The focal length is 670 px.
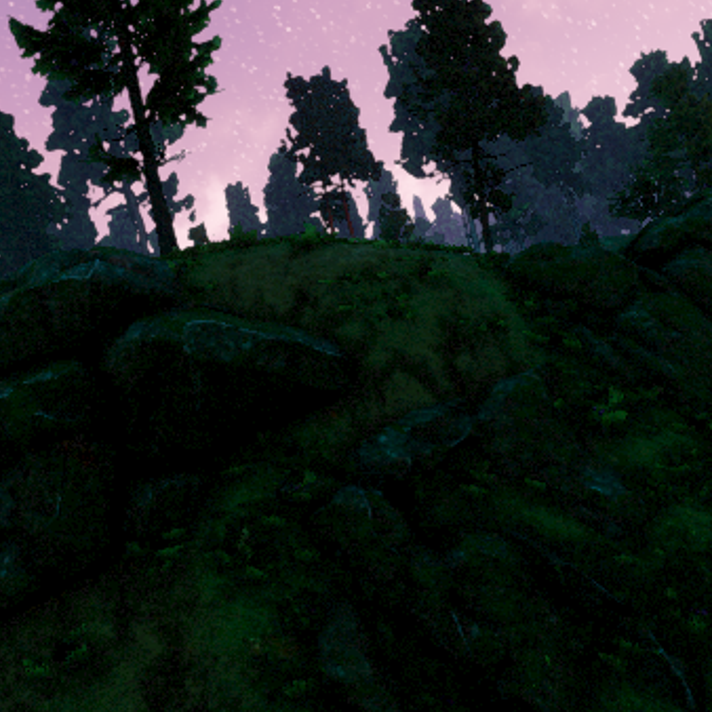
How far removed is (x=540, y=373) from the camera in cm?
1037

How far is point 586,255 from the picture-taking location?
13.2m

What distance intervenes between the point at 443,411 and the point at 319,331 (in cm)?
233

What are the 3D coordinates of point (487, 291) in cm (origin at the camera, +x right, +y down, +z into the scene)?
(228, -116, 1256)

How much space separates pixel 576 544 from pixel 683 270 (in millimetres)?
7279

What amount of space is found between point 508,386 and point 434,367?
3.67ft

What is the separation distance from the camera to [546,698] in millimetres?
7032

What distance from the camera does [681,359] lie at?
11.9 m

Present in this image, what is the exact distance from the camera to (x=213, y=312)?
30.3ft

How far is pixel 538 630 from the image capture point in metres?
7.45

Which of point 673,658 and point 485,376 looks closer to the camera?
point 673,658

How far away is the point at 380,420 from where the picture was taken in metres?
9.37

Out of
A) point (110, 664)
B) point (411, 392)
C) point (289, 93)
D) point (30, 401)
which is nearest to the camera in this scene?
point (110, 664)

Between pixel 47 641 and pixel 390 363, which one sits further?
pixel 390 363

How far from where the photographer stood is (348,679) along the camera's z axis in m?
6.92

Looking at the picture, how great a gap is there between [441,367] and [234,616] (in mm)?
4682

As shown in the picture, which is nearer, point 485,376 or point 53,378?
point 53,378

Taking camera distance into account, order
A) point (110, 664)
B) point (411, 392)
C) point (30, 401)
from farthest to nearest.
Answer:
point (411, 392)
point (30, 401)
point (110, 664)

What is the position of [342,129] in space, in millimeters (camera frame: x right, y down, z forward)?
(-1883, -24762, 73973)

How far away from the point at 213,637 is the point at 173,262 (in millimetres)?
7340

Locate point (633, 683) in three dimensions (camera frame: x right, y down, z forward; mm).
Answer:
(2764, 3340, 7327)

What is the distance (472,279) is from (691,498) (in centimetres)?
532

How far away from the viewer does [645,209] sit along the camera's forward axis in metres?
55.5
